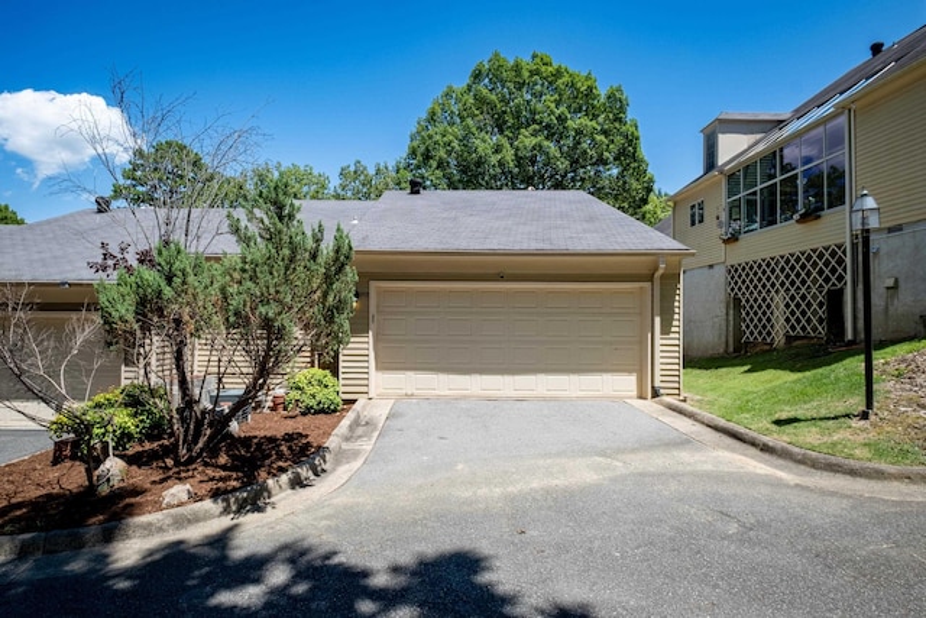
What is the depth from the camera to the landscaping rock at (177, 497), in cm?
413.7
